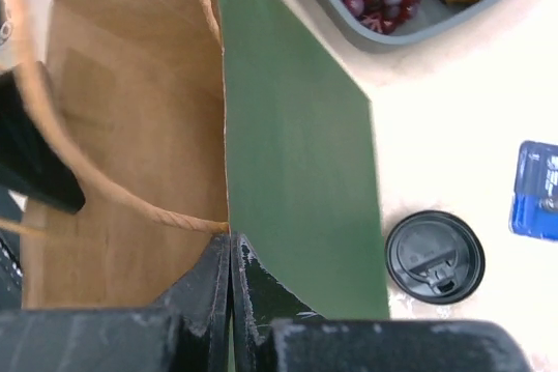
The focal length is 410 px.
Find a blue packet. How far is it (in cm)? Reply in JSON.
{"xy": [533, 218], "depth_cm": 43.0}
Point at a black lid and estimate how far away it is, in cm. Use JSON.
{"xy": [435, 254], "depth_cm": 41.5}
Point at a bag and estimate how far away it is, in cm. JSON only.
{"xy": [142, 88], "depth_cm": 25.0}
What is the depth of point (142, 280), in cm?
24.2
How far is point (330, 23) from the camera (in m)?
0.468
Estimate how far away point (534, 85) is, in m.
0.448
